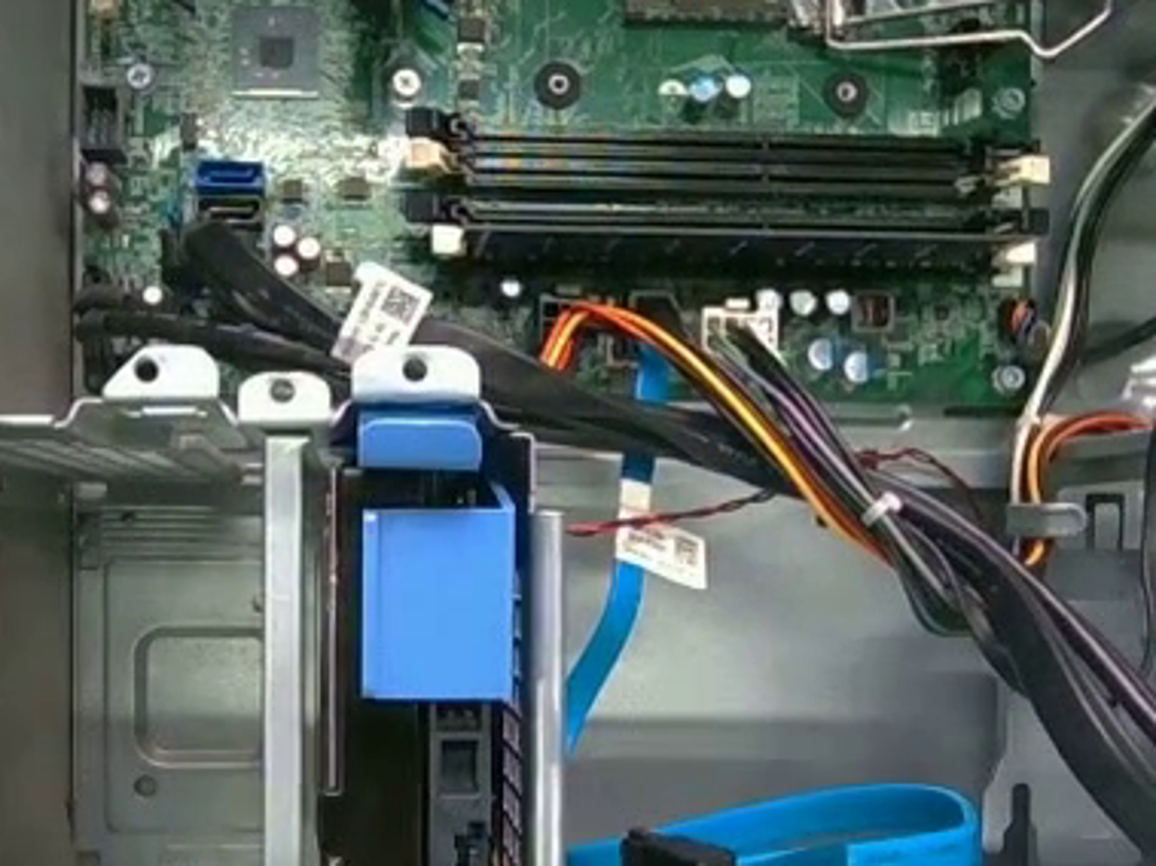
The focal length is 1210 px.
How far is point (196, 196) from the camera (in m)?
0.300
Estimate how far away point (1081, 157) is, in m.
0.324
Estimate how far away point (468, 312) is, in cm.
30.5
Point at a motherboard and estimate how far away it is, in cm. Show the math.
Pixel: (495, 53)
Edges: (80, 109), (1029, 109)
Apparent span = 1029 - 80 = 949 px
Real span ~ 24.3 cm
Distance from the camera = focal length * real span / apparent span = 1210 * 24.3 / 949 = 31.0 cm
